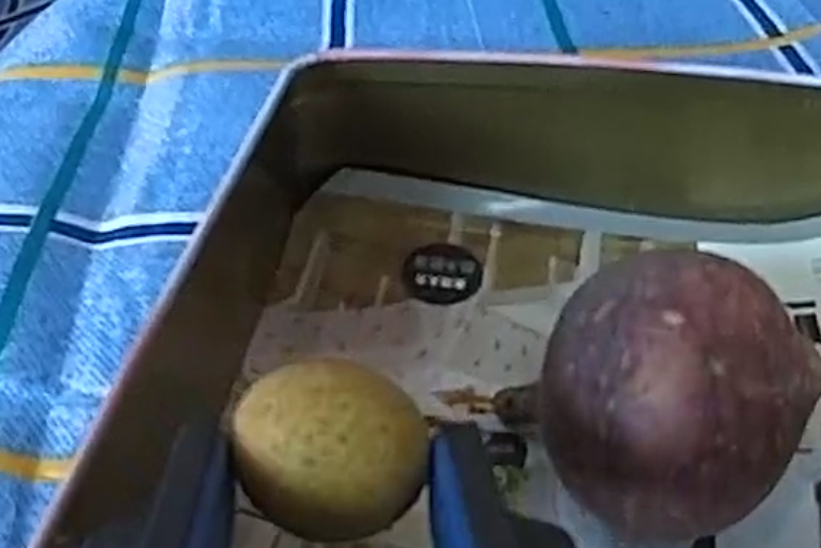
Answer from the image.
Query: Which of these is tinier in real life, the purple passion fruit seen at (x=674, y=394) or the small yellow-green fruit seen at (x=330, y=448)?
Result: the small yellow-green fruit
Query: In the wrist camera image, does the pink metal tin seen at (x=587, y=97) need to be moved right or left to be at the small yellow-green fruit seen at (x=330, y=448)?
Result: left
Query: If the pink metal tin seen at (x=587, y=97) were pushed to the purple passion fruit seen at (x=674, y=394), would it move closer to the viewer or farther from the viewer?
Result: closer
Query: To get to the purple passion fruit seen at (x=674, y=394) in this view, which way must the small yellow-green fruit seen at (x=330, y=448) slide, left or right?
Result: right
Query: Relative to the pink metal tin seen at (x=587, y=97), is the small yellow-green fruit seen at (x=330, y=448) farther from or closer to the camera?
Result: closer
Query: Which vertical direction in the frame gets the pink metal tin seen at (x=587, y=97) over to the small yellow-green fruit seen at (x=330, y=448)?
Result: down
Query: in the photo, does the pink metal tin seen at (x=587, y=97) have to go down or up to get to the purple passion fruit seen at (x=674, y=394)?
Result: down
